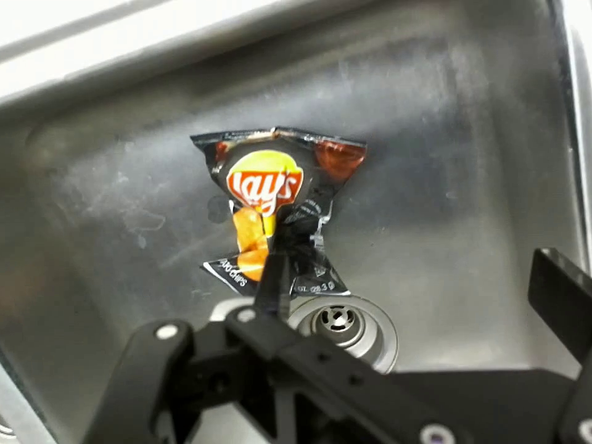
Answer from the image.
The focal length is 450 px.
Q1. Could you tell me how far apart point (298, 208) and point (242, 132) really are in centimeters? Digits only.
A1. 7.0

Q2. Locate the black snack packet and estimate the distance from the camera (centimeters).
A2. (262, 184), 30.8 centimetres

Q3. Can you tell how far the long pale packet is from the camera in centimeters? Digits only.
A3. not visible

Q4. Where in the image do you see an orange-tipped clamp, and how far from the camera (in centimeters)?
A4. not in the image

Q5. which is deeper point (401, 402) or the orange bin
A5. not found

